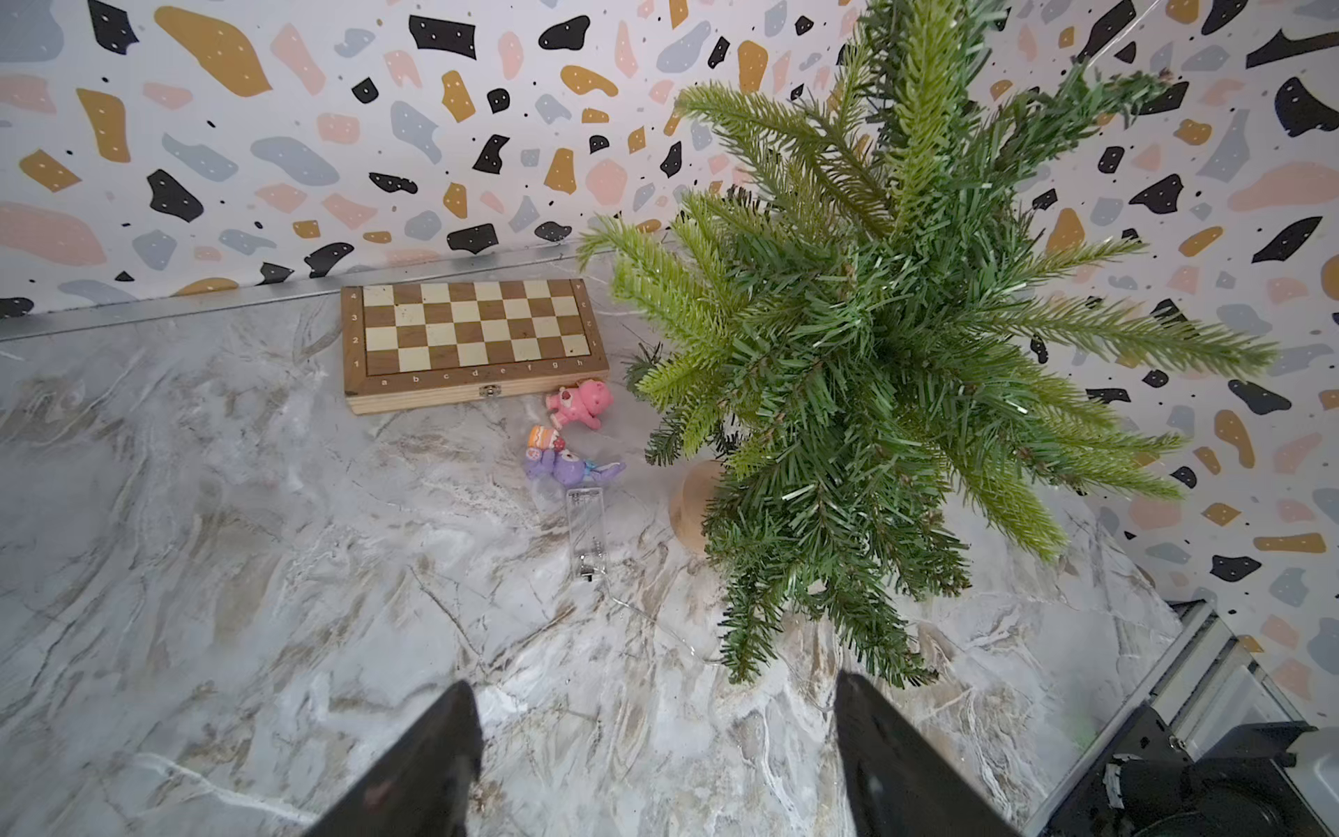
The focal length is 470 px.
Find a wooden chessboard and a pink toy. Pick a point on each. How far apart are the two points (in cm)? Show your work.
Wooden chessboard: at (439, 341), depth ≈ 45.1 cm
Pink toy: at (579, 402), depth ≈ 47.0 cm
Gap across the image ≈ 14.1 cm
Depth gap = 47.0 − 45.1 = 1.9 cm
Total distance = √(gap across the image² + depth gap²) = √(14.1² + 1.9²) = 14.2 cm
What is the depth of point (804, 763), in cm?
39.5
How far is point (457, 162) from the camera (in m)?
0.472
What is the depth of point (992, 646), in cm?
49.4
